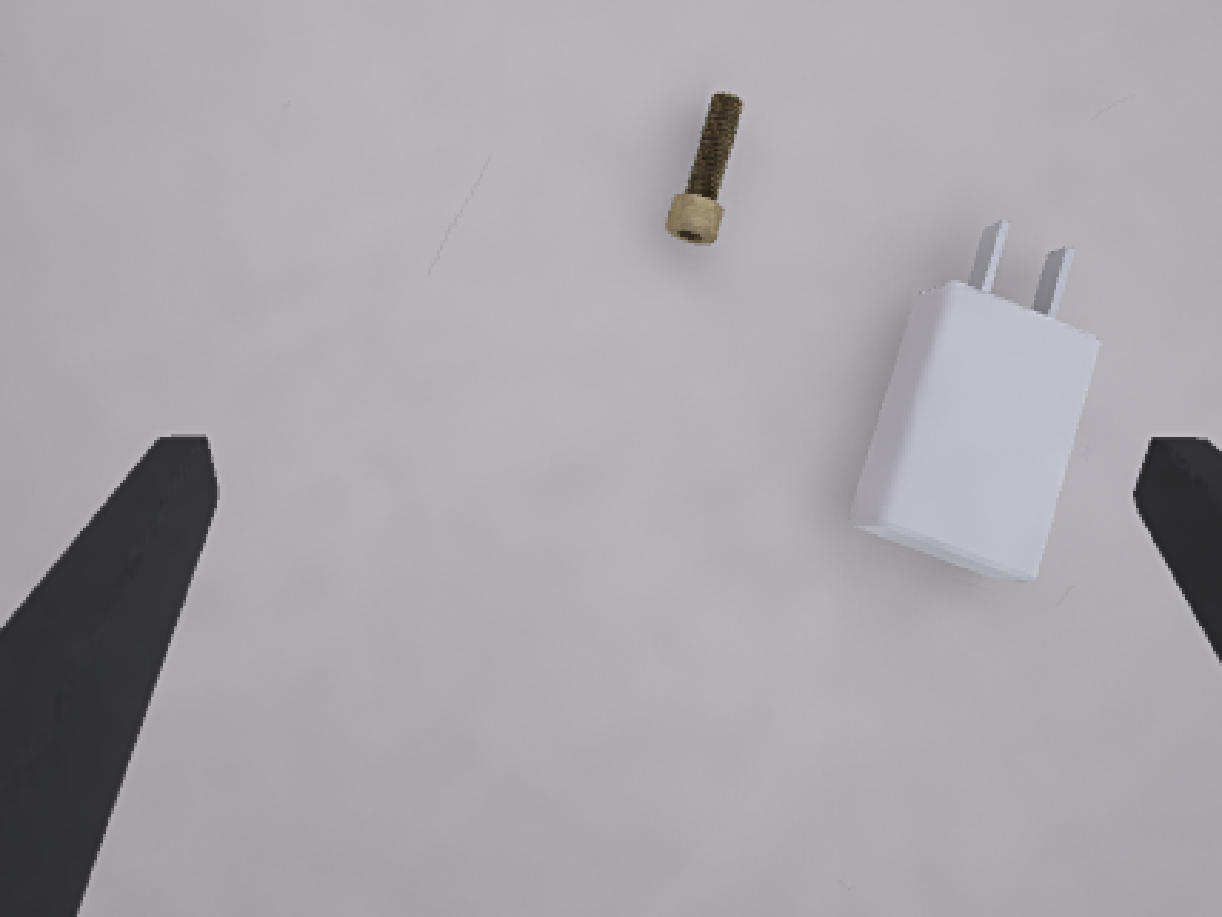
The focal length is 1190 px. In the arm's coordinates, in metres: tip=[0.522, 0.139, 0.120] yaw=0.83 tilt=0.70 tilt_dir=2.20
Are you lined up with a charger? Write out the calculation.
Charger: at (977, 421)
Going straight down, the gripper lands at: (545, 483)
Gap right in the picture ≈ 0.071 m
Gap up in the picture ≈ 0.010 m
Picture right, in the arm's axes = (cos(yaw), sin(yaw)) = (cos(0.83), sin(0.83)) = (0.675, 0.738)
Picture up, in the arm's axes = (-sin(yaw), cos(yaw)) = (-0.738, 0.675)
Move = gap right × picture right + gap up × picture up = 0.071 × (0.675, 0.738) + 0.010 × (-0.738, 0.675) = (0.041, 0.059) m
Target = tip + move = (0.522, 0.139) + (0.041, 0.059) = (0.563, 0.198) m
Length of the move = √(0.041² + 0.059²) = 0.072 m
Lined up (within 0.02 m)? 0.072 ≥ 0.02, so no
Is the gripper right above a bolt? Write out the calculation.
Bolt: at (706, 175)
Going straight down, the gripper lands at: (545, 483)
Gap right in the picture ≈ 0.027 m
Gap up in the picture ≈ 0.053 m
Picture right, in the arm's axes = (cos(yaw), sin(yaw)) = (cos(0.83), sin(0.83)) = (0.675, 0.738)
Picture up, in the arm's axes = (-sin(yaw), cos(yaw)) = (-0.738, 0.675)
Move = gap right × picture right + gap up × picture up = 0.027 × (0.675, 0.738) + 0.053 × (-0.738, 0.675) = (-0.021, 0.056) m
Target = tip + move = (0.522, 0.139) + (-0.021, 0.056) = (0.501, 0.195) m
Length of the move = √((-0.021)² + 0.056²) = 0.060 m
Lined up (within 0.02 m)? 0.060 ≥ 0.02, so no
